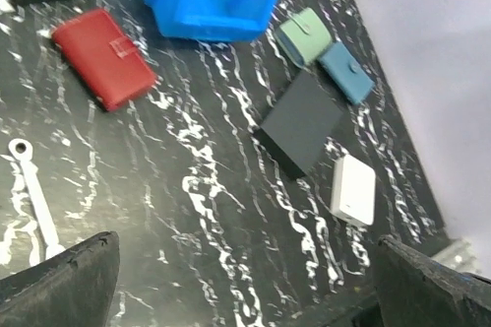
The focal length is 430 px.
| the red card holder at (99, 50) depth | 48 cm. |
